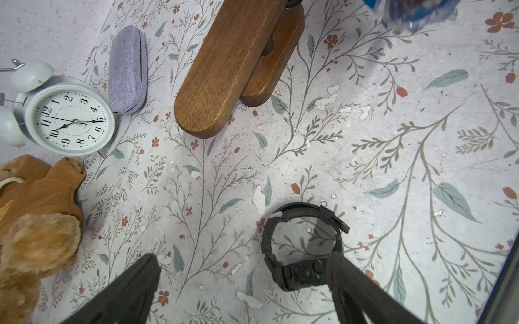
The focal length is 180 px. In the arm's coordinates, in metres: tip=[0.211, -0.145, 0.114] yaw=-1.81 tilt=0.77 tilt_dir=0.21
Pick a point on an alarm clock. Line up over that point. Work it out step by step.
Alarm clock: pixel (62, 115)
Where the gripper would land: (286, 232)
Error right in the image ≈ -0.293 m
Error up in the image ≈ 0.143 m
Image right, in the arm's axes = (cos(yaw), sin(yaw)) = (cos(-1.81), sin(-1.81)) = (-0.237, -0.972)
Image up, in the arm's axes = (-sin(yaw), cos(yaw)) = (0.972, -0.237)
Move = error right · image right + error up · image up = -0.293 · (-0.237, -0.972) + 0.143 · (0.972, -0.237) = (0.208, 0.251) m
Goal = tip + move = (0.211, -0.145) + (0.208, 0.251) = (0.419, 0.106) m
Distance to move = √(0.208² + 0.251²) = 0.326 m
Lined up before the move (within 0.02 m)? 0.326 ≥ 0.02, so no
